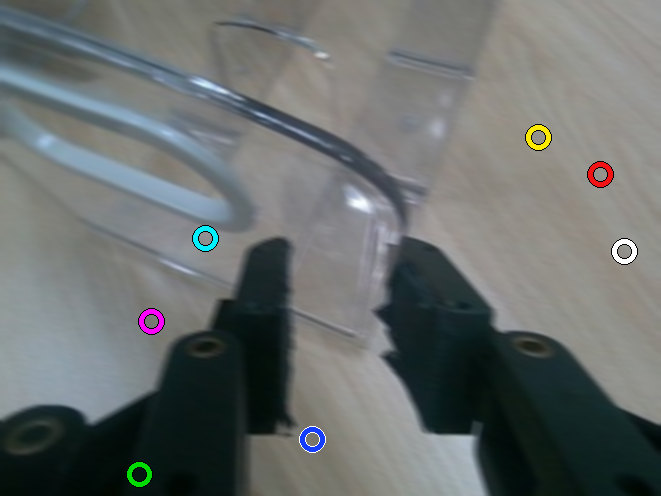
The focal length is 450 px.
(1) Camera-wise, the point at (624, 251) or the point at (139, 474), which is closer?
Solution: point at (139, 474)
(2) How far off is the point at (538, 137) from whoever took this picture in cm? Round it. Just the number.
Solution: 23
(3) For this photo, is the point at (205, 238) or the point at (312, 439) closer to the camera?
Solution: point at (312, 439)
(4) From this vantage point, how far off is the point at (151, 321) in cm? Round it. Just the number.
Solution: 20
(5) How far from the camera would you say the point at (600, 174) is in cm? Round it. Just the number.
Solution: 22
